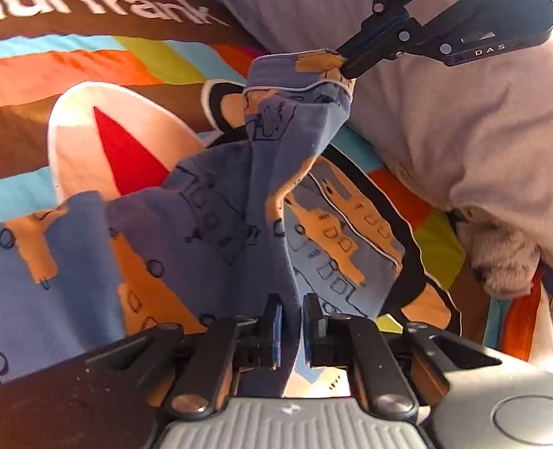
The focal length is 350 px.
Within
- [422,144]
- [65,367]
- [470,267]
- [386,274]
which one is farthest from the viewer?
[470,267]

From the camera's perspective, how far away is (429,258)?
1.205 feet

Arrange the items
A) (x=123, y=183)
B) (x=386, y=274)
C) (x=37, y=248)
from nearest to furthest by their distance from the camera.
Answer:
(x=37, y=248) < (x=123, y=183) < (x=386, y=274)

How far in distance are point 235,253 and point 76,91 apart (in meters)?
0.173

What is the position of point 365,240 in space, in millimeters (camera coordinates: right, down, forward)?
(80, 15, 309)

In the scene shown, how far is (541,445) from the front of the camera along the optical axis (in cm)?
3.8

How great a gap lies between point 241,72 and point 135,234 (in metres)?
0.274

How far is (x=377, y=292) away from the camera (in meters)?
0.273

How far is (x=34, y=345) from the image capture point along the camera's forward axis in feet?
0.385

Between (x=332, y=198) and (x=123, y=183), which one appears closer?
(x=123, y=183)

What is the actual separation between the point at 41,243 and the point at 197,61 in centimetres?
26.9

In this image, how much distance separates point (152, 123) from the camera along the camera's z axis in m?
0.245

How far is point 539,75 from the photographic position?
0.796ft

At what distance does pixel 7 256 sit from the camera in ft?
0.427

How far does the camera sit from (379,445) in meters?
0.048

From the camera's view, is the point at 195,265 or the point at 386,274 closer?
the point at 195,265

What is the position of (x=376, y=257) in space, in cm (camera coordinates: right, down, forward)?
(9.0, 3.0, 30.3)

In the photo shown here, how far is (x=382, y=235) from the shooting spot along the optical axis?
33.2 centimetres

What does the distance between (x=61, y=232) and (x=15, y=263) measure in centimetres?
2.9

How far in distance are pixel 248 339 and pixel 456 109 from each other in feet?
1.017

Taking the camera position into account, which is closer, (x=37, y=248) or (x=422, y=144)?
(x=37, y=248)

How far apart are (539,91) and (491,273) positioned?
0.816ft

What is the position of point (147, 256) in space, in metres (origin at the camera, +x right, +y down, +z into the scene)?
(-0.069, 0.017, 0.177)
